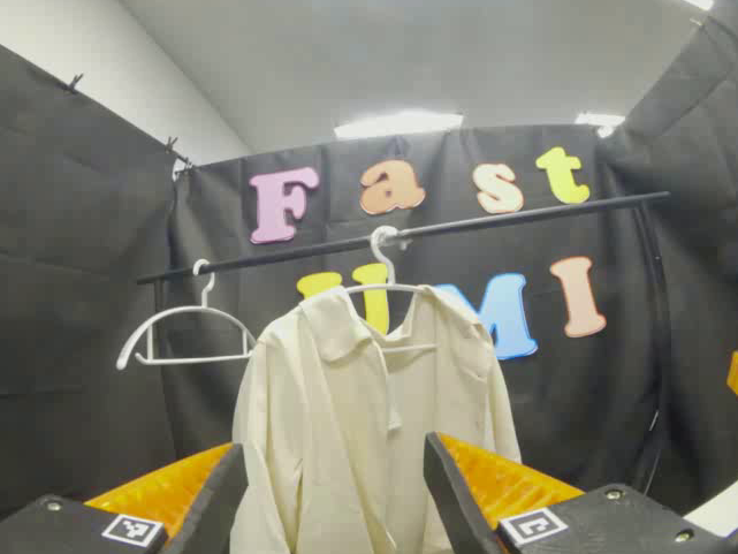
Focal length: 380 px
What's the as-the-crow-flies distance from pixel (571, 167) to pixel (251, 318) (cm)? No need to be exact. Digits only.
107

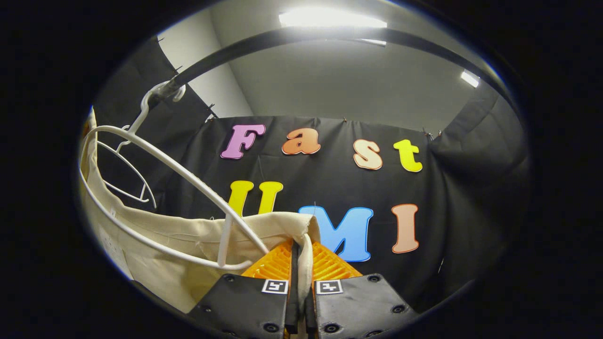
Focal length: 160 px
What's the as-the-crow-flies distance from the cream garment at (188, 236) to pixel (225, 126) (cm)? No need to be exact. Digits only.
115

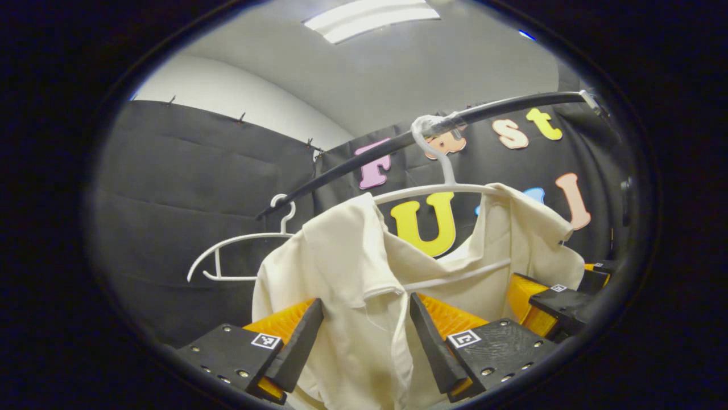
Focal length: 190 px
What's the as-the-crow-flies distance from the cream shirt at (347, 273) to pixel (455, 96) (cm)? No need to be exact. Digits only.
299

